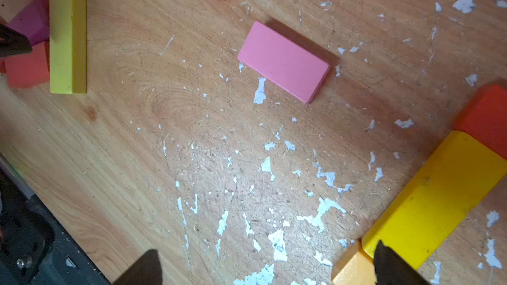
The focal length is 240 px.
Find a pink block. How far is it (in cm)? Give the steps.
Location: (283, 62)
Endpoints: (245, 40), (319, 85)
Apparent span = sqrt((319 - 245)^2 + (85 - 40)^2) = 87 px
Real span: about 6.0 cm
Depth = focal length * real span / apparent span = 240 * 6.0 / 87 = 16.6 cm
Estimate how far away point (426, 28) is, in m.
0.154
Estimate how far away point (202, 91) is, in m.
0.200
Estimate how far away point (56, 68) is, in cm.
22.8
